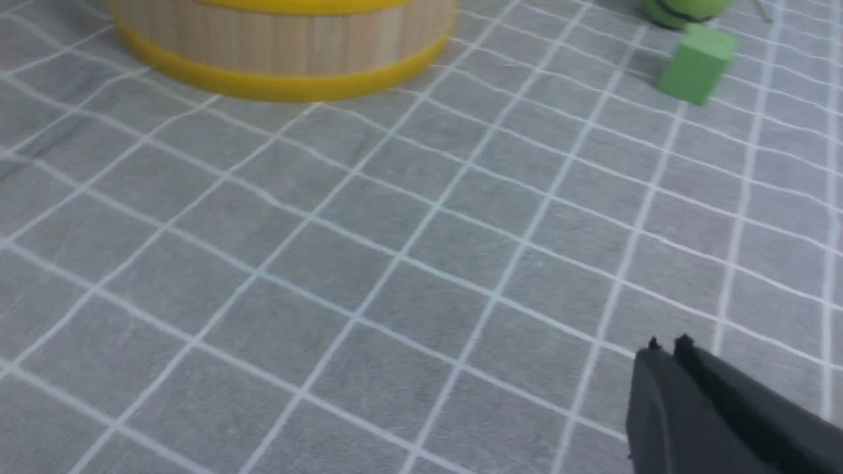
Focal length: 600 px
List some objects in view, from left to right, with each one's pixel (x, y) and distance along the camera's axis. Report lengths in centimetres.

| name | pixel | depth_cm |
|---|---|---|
| wooden bowl with yellow rim | [272, 50] | 31.9 |
| green block | [695, 69] | 37.8 |

